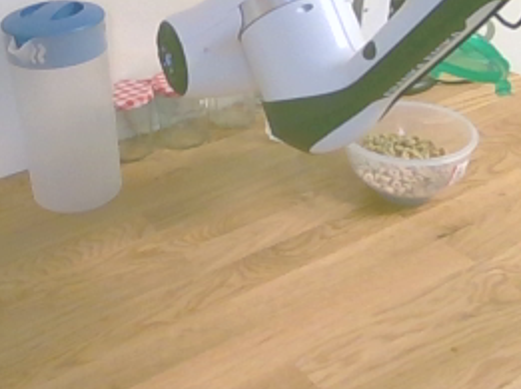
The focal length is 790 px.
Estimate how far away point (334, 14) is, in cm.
62.2
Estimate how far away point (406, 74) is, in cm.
56.0
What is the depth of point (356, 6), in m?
0.789
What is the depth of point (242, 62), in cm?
69.6
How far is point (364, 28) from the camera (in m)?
0.803
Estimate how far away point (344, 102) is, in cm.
58.9
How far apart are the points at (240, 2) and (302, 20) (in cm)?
5.6
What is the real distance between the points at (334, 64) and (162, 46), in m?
0.171
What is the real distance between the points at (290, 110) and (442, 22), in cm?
14.7
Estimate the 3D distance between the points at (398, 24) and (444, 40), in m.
0.032
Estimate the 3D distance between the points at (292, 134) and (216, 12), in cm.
12.1
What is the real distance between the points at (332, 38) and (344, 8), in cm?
3.4
